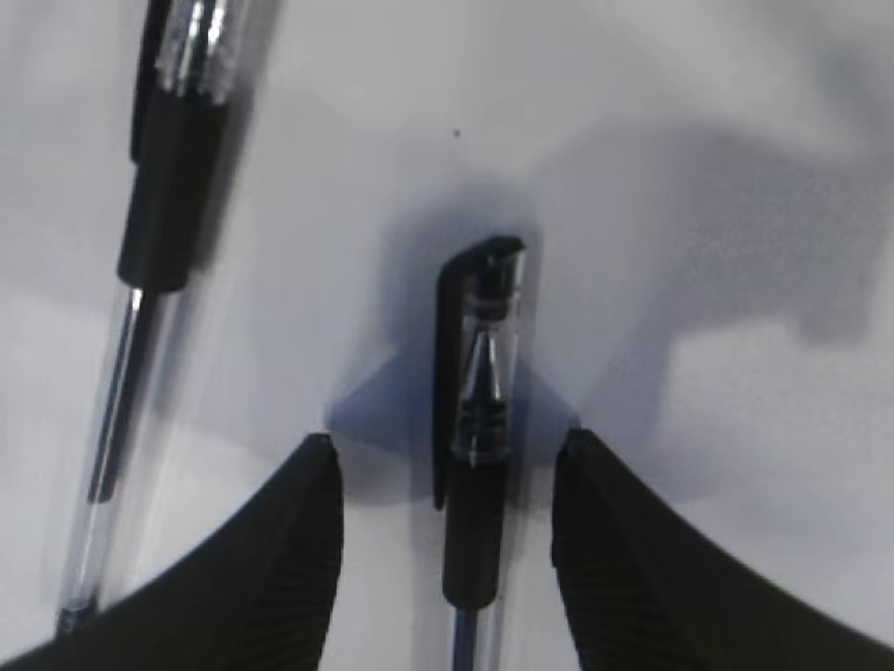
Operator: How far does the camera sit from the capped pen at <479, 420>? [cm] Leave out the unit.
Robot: 11.0
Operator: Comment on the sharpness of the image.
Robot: Somewhat soft and blurry
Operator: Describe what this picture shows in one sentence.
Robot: Two clear-barrelled pens with dark grips and capped tips lie on a pale surface, one of them between the two black fingers of a gripper.
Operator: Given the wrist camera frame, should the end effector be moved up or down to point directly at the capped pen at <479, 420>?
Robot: up
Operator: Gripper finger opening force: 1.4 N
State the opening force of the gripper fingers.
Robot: 1.4 N
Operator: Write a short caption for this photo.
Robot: Gripper reaching for a capped pen
